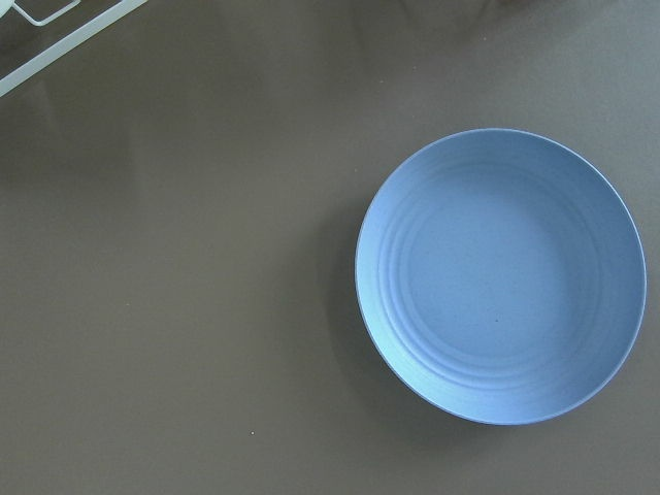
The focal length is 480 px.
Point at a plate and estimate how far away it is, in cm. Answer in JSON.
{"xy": [500, 278], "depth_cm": 38.7}
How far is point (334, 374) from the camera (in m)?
0.373
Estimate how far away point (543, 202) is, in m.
0.393
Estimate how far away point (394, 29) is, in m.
0.413
